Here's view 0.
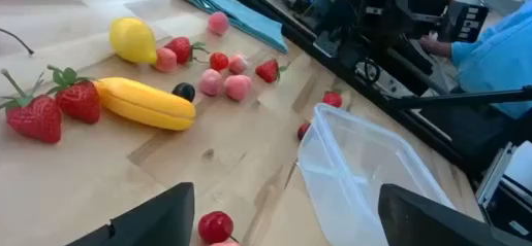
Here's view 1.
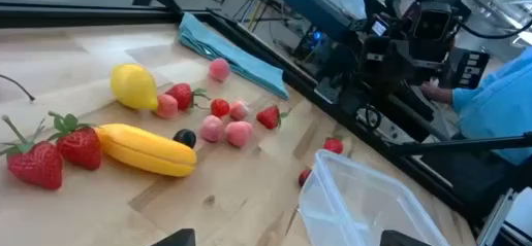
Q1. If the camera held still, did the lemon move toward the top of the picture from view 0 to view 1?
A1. No.

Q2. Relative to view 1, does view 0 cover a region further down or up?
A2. Down.

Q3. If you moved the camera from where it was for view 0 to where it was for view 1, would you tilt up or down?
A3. Up.

